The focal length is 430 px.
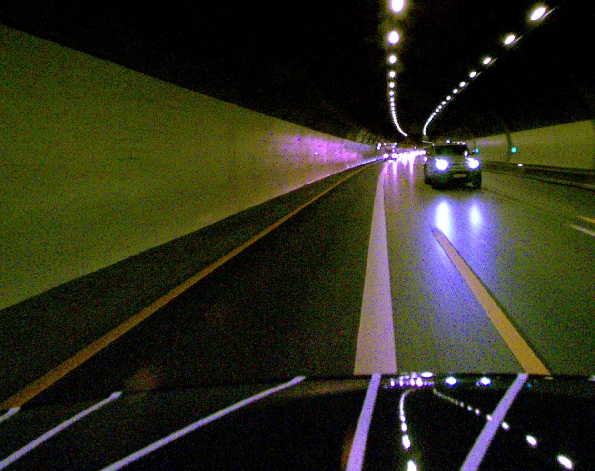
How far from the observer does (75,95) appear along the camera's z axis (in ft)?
20.6

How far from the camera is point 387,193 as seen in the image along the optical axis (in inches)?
680

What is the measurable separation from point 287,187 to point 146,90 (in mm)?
11119

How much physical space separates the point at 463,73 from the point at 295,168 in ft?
64.2

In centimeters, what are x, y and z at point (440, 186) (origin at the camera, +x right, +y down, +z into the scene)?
(671, -219, 1916)

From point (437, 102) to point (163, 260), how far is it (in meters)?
50.7

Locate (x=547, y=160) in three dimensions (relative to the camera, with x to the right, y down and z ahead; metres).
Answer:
(19.19, -5.40, 29.84)

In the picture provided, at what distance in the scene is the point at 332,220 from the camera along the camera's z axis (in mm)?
11084

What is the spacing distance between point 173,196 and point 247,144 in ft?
16.4

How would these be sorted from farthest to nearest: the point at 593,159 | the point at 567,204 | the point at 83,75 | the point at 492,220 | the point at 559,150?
the point at 559,150 → the point at 593,159 → the point at 567,204 → the point at 492,220 → the point at 83,75

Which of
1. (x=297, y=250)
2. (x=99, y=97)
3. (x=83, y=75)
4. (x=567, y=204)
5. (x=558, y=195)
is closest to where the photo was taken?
(x=83, y=75)

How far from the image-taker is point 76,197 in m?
6.67

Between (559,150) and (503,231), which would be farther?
(559,150)

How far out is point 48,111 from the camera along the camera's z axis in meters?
5.92

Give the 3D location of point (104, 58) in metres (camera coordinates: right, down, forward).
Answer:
(-2.68, -2.54, 6.45)

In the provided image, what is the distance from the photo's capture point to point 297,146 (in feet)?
69.0

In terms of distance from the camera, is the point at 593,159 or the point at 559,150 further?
the point at 559,150

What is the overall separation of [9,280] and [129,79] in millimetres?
3333

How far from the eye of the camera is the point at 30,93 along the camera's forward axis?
18.3ft

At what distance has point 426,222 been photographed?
32.3ft

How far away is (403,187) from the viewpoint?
63.8 ft

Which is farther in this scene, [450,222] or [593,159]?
[593,159]

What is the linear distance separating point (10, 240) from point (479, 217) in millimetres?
9028
